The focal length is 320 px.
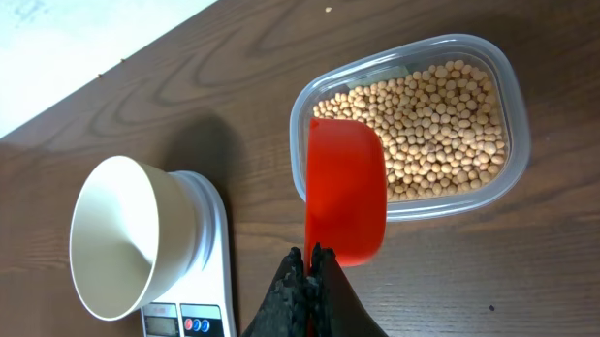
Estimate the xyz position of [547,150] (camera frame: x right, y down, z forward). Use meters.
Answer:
(0.182, -0.013, 0.229)

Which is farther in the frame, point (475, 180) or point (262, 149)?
point (262, 149)

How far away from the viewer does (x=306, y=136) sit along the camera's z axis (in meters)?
0.263

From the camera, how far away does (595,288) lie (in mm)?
208

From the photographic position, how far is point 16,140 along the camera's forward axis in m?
0.770

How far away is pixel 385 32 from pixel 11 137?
0.957 metres

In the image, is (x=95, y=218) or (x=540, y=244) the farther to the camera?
(x=95, y=218)

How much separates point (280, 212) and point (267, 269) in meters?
0.064

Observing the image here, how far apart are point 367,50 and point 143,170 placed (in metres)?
0.252

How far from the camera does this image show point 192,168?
1.395 feet

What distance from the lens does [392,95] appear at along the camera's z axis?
24.4cm

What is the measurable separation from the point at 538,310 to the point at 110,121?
628 mm

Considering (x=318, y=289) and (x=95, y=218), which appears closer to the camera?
(x=318, y=289)

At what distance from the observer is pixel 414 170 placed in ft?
0.741

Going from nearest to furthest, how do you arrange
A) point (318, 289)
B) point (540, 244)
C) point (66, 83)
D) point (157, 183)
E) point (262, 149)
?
point (318, 289), point (540, 244), point (157, 183), point (262, 149), point (66, 83)

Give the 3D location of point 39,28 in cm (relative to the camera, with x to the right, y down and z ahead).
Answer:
(-38.6, -20.7, 45.9)

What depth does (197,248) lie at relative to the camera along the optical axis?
1.128 feet

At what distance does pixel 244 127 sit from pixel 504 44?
0.274m

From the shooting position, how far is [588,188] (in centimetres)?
21.5

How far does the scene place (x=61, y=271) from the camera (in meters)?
0.574

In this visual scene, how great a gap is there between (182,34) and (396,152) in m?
0.398

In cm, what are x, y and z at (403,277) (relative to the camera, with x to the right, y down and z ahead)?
(8.9, 9.4, 27.0)

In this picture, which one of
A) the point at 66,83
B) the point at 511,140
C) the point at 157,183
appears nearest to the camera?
the point at 511,140
